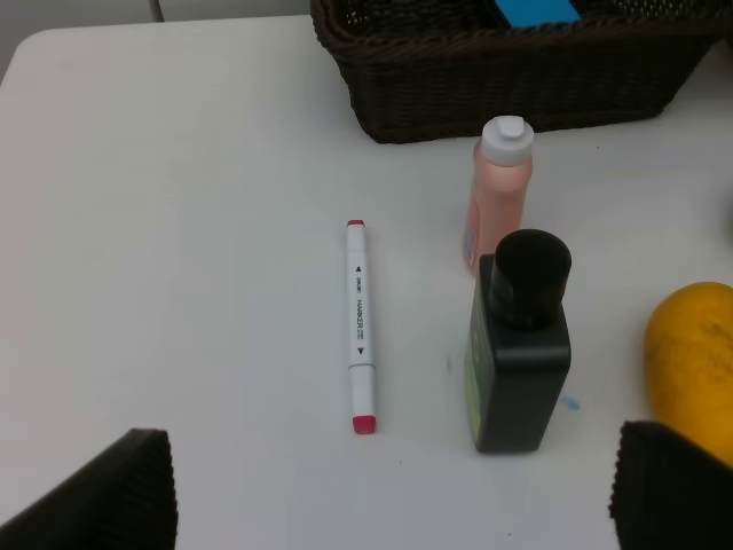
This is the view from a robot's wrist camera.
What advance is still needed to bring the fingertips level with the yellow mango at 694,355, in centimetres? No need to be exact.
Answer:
About 21 centimetres.
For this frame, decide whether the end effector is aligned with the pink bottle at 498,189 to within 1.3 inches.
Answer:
no
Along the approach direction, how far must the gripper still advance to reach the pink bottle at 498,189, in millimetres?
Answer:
Approx. 274 millimetres.
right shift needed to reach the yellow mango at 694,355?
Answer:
yes
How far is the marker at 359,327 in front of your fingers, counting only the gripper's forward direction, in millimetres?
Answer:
About 269 millimetres along the axis.
